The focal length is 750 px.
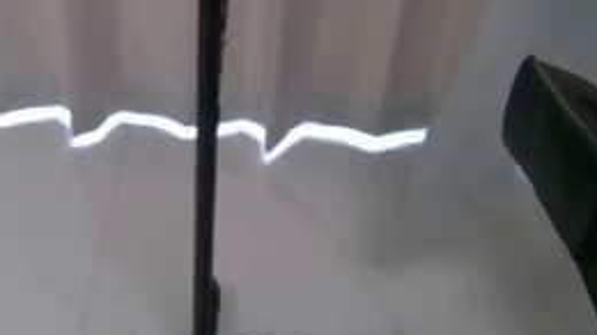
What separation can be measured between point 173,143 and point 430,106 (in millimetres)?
565

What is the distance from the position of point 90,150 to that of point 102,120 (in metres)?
0.098

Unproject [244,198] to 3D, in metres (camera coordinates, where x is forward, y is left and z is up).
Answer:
(1.517, 0.113, -0.062)

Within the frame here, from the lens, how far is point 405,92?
1670mm

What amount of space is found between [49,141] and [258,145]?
452mm

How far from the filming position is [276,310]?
1310 mm

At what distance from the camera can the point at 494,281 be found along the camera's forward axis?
143.6cm

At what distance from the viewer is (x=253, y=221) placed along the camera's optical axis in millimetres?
1469

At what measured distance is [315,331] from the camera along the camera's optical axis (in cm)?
129.3

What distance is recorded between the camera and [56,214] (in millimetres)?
1398

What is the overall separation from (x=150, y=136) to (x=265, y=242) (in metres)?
0.366

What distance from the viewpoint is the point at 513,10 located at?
92.3cm

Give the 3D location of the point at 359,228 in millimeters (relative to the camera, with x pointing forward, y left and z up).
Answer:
(1500, -109, -115)

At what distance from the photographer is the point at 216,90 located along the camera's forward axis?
2.702ft

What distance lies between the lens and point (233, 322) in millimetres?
1279

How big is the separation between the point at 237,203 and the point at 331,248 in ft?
0.672

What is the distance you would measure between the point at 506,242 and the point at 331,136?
41.4cm

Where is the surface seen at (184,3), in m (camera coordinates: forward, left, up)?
(1.475, 0.229, 0.330)
